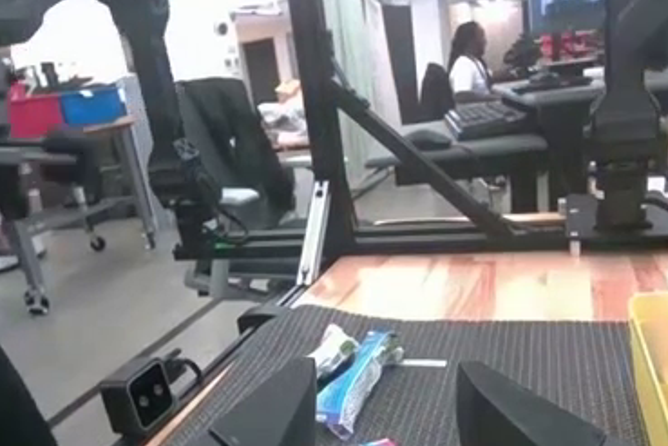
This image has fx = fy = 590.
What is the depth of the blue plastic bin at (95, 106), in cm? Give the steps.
Actual size ≈ 34.7 cm
Edges: (63, 111), (122, 102)
Apparent size = √((122 − 63)² + (111 − 102)²) = 60 px
Distance = focal length × actual size ÷ apparent size = 590 × 34.7 ÷ 60 = 341.2 cm
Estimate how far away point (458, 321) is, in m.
0.570
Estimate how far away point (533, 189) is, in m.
1.192
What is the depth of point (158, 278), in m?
3.495
